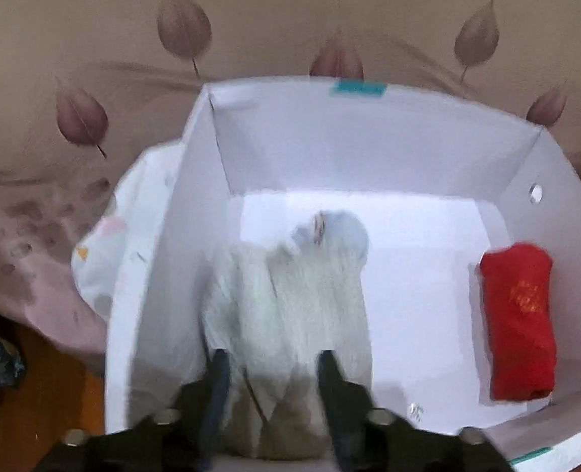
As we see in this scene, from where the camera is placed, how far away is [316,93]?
206 mm

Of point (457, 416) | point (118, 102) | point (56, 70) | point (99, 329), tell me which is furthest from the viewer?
point (99, 329)

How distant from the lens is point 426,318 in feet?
0.736

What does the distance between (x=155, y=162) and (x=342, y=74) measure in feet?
0.731

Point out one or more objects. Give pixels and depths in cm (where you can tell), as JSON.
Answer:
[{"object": "pale ribbed garment", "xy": [288, 290]}, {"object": "white box", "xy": [530, 169], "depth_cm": 23.0}]

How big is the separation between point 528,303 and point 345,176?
0.188 metres

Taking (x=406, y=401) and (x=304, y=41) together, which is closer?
(x=406, y=401)

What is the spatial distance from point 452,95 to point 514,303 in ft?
0.846

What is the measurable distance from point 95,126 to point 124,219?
4.83 inches

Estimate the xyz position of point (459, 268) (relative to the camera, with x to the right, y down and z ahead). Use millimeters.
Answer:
(153, 25, 249)

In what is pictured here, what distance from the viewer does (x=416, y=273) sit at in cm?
24.6

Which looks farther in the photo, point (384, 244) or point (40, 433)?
point (40, 433)

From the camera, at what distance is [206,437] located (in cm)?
6.9

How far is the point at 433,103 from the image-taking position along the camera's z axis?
8.09 inches

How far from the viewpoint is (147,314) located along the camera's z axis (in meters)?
0.110

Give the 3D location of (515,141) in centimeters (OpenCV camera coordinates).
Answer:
(20.6, -9.4, 22.1)

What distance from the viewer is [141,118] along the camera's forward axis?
321mm

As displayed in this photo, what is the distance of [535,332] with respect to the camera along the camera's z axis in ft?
0.550
